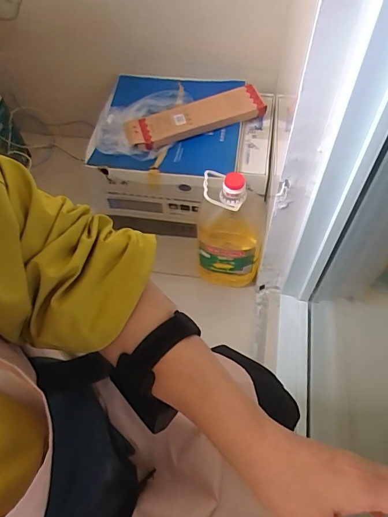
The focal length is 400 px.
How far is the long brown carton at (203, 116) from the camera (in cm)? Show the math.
Edge pixels: (127, 140), (261, 98)
Physical size ~ 36.0 cm
Apparent size = sqrt((261 - 127)**2 + (140 - 98)**2) = 140 px
Distance = focal length * physical size / apparent size = 400 * 36.0 / 140 = 102.9 cm
